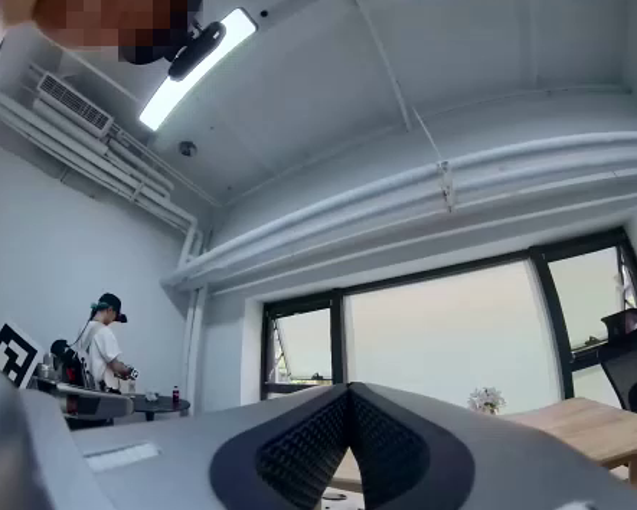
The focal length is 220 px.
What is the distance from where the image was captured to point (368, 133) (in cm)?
209.5

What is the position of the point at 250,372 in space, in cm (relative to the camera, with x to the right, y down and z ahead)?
(-70.7, 113.7, 196.7)

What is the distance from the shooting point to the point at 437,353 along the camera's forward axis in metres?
1.360

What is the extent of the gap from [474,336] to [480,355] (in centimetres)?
14.4

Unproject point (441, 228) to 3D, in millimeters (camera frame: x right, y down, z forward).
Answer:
(863, -206, 1396)

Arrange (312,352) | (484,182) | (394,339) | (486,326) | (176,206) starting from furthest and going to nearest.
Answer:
(176,206) → (312,352) → (394,339) → (486,326) → (484,182)

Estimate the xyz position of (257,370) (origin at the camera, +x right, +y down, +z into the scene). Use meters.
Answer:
(-0.657, 1.165, 2.047)

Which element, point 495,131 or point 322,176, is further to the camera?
point 322,176

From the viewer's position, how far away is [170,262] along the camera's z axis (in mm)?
2637

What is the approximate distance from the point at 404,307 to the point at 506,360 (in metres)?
0.884

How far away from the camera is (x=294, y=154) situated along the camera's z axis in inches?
94.87

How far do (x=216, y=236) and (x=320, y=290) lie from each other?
169.8 centimetres

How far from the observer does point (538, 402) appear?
0.809 meters

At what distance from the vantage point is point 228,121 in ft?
6.836

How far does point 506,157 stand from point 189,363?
10.396 feet

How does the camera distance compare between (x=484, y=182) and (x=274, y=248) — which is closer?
(x=484, y=182)

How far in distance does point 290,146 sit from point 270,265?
130.8 centimetres

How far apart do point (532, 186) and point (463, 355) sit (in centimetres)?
124.5

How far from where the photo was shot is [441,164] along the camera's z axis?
0.970 meters

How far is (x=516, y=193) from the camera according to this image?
1065mm

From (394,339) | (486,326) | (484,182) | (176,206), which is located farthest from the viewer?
(176,206)

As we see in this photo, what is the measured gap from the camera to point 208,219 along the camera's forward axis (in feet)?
9.787

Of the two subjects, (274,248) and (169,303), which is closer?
(274,248)
